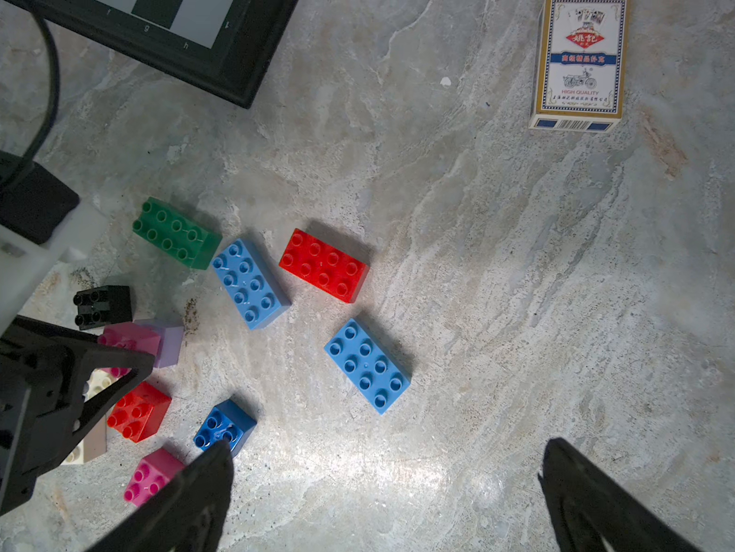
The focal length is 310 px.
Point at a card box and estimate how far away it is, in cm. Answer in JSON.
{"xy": [577, 68], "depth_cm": 22.6}
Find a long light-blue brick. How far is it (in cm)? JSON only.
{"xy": [367, 365], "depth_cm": 23.0}
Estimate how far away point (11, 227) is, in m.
0.154
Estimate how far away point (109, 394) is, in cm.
21.5
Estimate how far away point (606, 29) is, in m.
0.226
